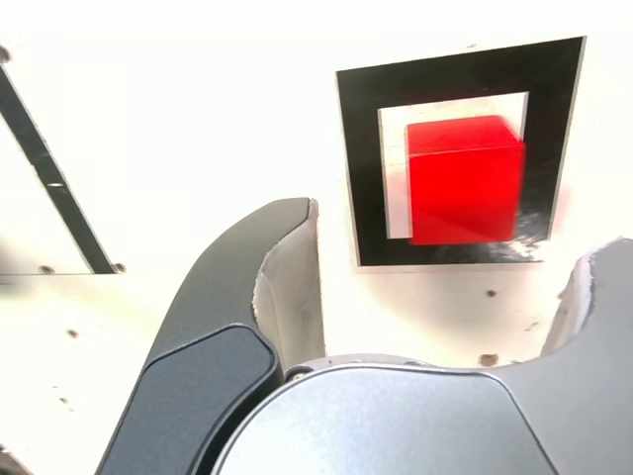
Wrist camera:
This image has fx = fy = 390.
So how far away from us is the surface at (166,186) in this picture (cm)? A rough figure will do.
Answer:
Approximately 22 centimetres.
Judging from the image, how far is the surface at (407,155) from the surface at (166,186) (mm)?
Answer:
Roughly 141 millimetres.
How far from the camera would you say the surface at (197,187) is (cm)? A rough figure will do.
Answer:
The depth is 22 centimetres.
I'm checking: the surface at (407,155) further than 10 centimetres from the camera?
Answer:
Yes.
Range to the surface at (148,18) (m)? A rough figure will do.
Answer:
Approximately 0.17 metres.
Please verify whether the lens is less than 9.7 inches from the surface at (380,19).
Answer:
Yes.
